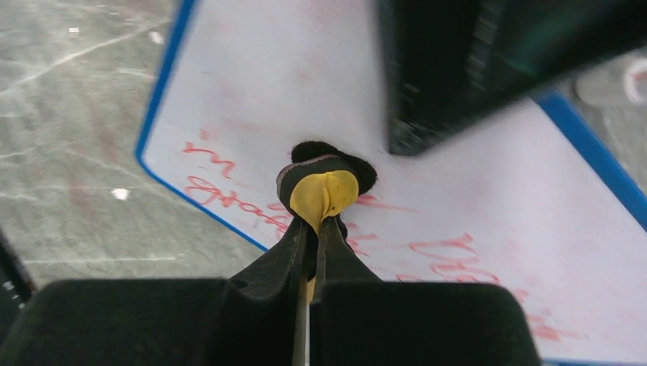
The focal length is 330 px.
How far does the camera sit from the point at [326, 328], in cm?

3 cm

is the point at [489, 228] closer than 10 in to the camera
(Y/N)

Y

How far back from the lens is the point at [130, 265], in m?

0.23 m

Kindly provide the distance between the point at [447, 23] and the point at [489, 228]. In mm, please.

99 mm

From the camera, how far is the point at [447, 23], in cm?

8 cm

